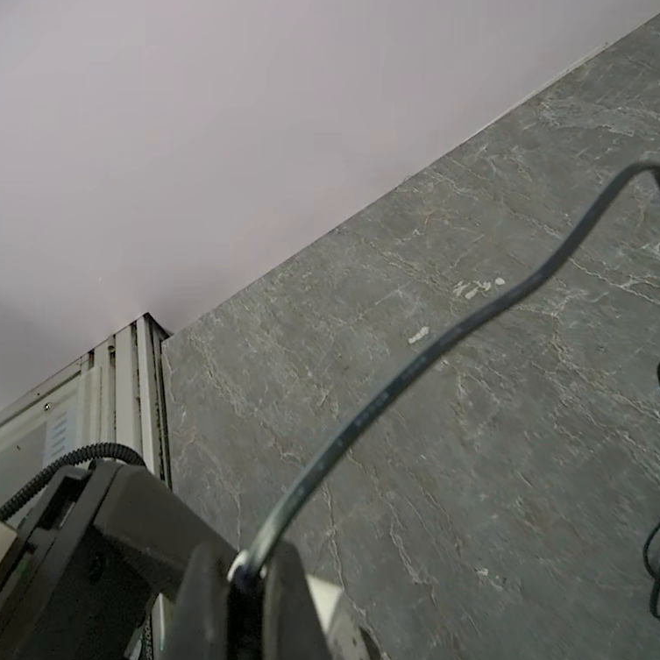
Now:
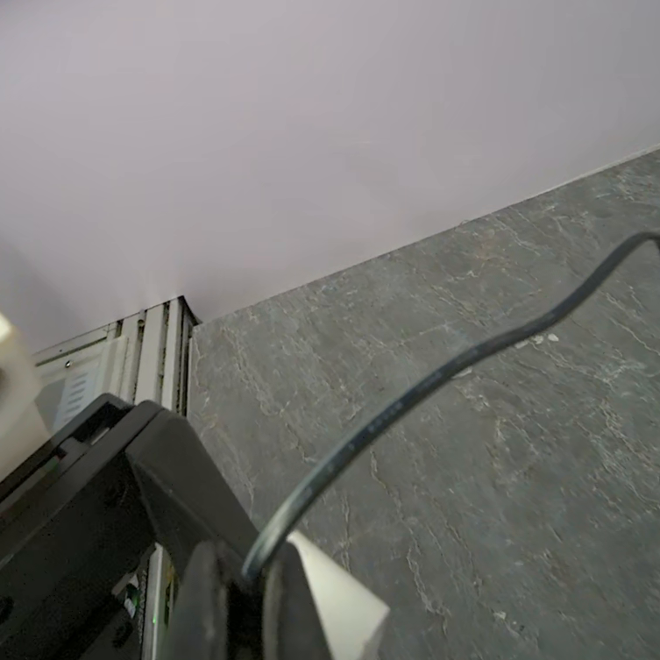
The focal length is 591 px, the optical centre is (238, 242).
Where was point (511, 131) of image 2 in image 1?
[433, 81]
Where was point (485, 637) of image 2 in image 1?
[471, 597]
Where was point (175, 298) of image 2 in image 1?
[141, 316]
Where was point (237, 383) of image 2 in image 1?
[210, 391]
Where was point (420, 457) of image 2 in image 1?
[390, 428]
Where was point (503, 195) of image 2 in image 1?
[439, 143]
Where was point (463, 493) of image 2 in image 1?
[434, 457]
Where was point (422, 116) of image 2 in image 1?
[342, 85]
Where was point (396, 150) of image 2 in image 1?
[324, 124]
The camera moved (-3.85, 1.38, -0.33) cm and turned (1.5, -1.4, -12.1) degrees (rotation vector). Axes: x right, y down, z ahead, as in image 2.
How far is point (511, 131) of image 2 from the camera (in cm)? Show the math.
In image 1: (433, 81)
Lens distortion: small, but non-square pixels can throw off triangulation
Depth ≈ 58.6 cm
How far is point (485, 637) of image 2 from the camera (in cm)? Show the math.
In image 1: (471, 597)
Lens distortion: small, but non-square pixels can throw off triangulation
Depth ≈ 30.9 cm
